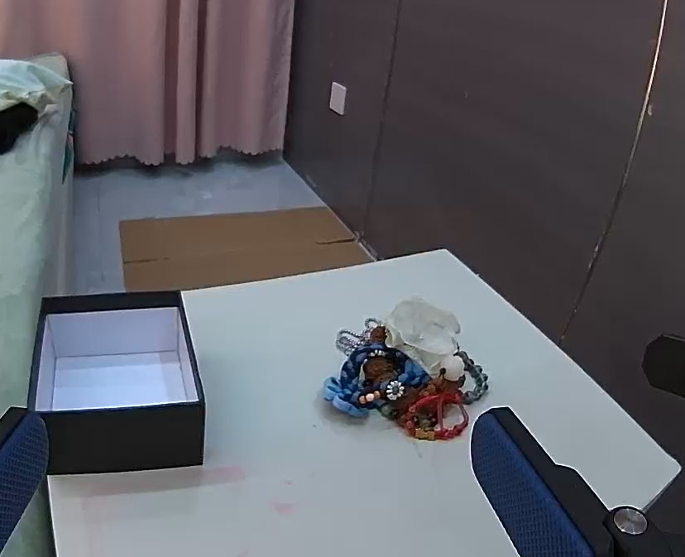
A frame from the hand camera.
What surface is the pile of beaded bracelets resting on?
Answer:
A white table
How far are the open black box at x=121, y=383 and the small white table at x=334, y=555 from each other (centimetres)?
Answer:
roughly 19.3 centimeters
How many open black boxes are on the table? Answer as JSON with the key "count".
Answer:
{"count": 1}
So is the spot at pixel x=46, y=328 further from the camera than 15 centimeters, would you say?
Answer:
yes
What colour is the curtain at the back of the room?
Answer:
Pink
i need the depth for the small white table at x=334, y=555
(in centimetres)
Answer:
The camera is 26.3 centimeters from the small white table at x=334, y=555.
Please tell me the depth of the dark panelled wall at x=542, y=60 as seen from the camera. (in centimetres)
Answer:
I'd estimate 80.9 centimeters.
